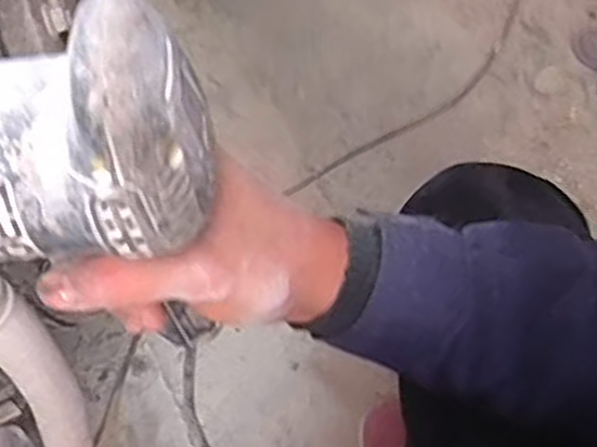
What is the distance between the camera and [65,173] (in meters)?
0.276

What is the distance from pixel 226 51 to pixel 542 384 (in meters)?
1.061

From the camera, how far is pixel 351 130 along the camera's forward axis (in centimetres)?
127.5

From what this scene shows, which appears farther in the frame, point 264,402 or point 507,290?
point 264,402

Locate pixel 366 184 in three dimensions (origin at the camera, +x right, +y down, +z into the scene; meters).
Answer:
(0.105, -0.060, 1.234)

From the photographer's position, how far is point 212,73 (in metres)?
1.368

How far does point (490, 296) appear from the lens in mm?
405

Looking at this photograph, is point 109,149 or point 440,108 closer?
point 109,149

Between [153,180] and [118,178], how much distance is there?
0.011m

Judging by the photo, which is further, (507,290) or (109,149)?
(507,290)

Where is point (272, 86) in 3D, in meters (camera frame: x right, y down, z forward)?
(-0.042, -0.224, 1.308)

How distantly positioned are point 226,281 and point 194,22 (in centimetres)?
117.2

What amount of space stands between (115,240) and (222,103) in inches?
41.57

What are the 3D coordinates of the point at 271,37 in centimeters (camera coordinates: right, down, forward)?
(-4.6, -31.8, 137.4)

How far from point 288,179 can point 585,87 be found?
53.1cm

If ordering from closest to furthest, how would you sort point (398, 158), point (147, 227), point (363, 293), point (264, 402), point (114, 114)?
1. point (114, 114)
2. point (147, 227)
3. point (363, 293)
4. point (264, 402)
5. point (398, 158)

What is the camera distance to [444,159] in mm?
1256

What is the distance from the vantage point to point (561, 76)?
1352mm

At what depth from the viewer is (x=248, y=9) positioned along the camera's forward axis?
1.422 metres

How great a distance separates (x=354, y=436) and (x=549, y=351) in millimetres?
600

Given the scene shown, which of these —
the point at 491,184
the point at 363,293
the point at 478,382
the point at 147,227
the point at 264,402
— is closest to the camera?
the point at 147,227

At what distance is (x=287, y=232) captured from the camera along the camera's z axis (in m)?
0.364

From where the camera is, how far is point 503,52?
1.379 m
